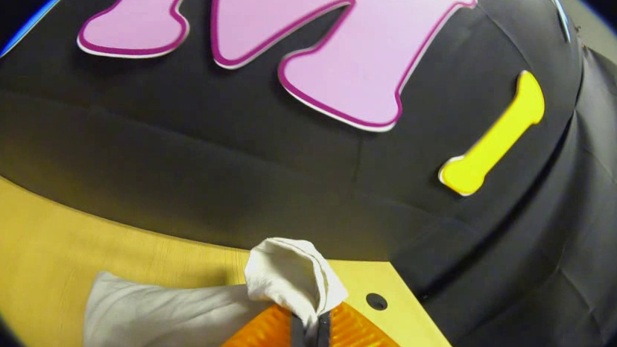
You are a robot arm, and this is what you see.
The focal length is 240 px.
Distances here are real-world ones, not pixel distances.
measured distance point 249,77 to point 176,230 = 27 cm.
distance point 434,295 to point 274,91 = 82 cm.
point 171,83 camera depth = 18 cm.
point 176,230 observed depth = 32 cm.
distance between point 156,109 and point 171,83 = 3 cm.
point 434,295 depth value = 62 cm.
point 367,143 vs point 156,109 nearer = Point 156,109.
